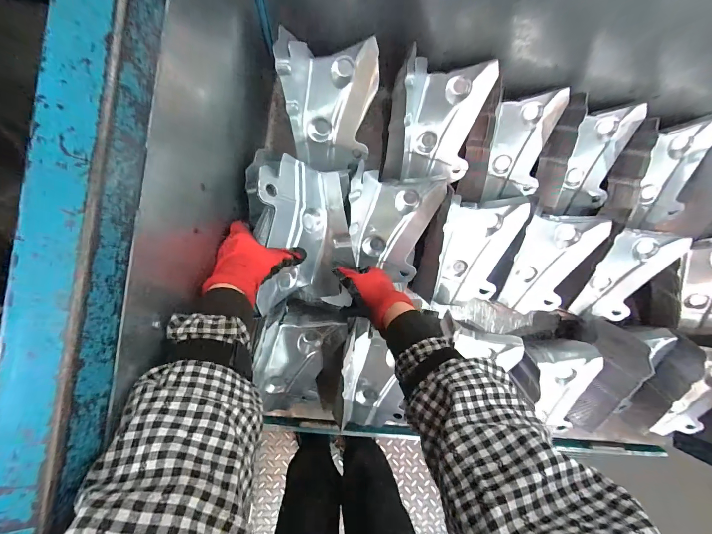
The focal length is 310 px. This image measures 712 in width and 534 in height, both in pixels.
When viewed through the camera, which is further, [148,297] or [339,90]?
[339,90]

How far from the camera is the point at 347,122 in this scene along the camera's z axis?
0.498 meters

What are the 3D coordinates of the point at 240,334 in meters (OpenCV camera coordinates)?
(-0.102, 0.060, 0.278)

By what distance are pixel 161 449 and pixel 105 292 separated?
0.100 metres

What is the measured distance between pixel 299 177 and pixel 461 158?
0.936ft

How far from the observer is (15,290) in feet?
0.555

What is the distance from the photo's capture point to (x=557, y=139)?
0.527 metres

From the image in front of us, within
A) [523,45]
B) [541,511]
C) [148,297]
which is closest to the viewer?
[541,511]

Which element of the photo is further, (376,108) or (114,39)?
(376,108)

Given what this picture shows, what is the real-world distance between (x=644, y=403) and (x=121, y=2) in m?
0.895

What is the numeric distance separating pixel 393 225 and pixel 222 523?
40.9 cm

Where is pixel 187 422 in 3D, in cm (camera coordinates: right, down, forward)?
(-11.0, 10.1, 20.4)

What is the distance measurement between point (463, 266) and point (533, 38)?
0.362 metres

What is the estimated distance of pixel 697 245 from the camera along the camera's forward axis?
22.85 inches

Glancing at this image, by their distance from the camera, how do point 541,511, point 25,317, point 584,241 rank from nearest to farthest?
1. point 25,317
2. point 541,511
3. point 584,241

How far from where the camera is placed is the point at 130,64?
7.42 inches

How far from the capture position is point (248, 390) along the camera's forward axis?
0.861 feet

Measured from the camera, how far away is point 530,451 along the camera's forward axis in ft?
0.687

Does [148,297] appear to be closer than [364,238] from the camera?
Yes

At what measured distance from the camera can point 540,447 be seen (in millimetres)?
210

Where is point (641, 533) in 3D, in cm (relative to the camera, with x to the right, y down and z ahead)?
(15.2, 14.2, 16.7)

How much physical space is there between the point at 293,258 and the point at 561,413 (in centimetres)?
54.1

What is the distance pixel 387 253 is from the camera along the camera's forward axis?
0.514m
